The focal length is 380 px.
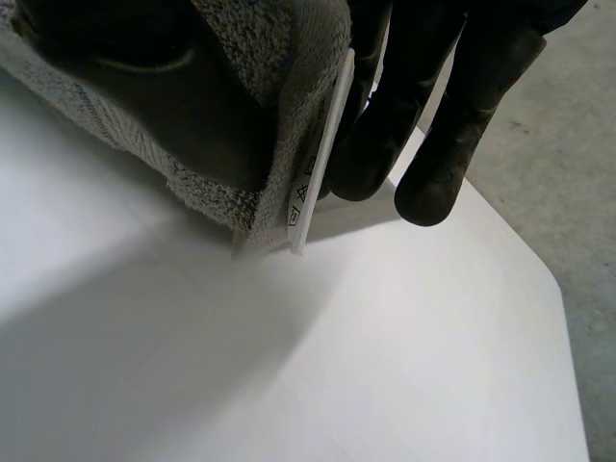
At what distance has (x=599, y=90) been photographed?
0.507 m

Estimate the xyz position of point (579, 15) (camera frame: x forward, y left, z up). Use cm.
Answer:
(49.0, -35.8, 27.6)

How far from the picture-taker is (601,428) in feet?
2.220

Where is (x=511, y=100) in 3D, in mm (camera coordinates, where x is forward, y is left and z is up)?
(559, -307, 189)

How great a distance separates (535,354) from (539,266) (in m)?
0.251

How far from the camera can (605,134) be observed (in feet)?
1.709

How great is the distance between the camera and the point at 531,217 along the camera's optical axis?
604 mm

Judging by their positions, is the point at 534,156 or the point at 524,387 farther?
the point at 534,156

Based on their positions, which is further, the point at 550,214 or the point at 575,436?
the point at 550,214

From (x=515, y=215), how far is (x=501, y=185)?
0.055 metres

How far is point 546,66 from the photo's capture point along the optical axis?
20.66 inches

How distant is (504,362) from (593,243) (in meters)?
0.369

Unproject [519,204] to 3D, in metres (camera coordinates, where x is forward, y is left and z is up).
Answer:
(0.606, -0.345, 0.037)

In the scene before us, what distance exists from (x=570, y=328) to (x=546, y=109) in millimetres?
369

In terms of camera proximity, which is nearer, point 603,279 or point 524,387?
point 524,387

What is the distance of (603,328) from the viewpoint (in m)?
0.614

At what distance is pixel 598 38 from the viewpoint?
0.490 m

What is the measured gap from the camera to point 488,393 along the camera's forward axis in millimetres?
294

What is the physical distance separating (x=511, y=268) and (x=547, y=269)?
0.519ft

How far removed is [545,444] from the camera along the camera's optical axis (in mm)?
307

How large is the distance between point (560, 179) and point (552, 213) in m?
0.054
